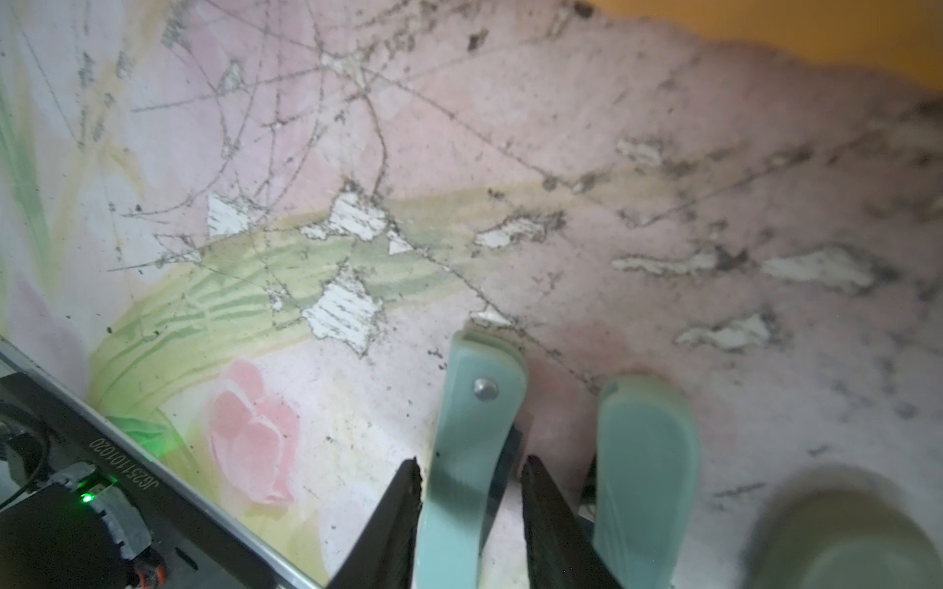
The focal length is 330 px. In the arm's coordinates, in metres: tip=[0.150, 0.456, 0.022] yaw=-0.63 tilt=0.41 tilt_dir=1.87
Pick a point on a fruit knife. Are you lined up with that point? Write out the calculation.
Fruit knife: pixel (474, 408)
Where the gripper would land: (468, 477)
Offset right in the image ~ 0.002 m
Offset up in the image ~ 0.023 m
Image right, in the arm's axes = (cos(yaw), sin(yaw)) = (cos(-0.63), sin(-0.63)) = (0.808, -0.589)
Image up, in the arm's axes = (-sin(yaw), cos(yaw)) = (0.589, 0.808)
Move = offset right * image right + offset up * image up = 0.002 * (0.808, -0.589) + 0.023 * (0.589, 0.808) = (0.015, 0.017) m
Target = tip + move = (0.150, 0.456) + (0.015, 0.017) = (0.165, 0.473) m
Length of the move = sqrt(0.015**2 + 0.017**2) = 0.023 m
Lined up (within 0.02 m)? 0.023 >= 0.02, so no
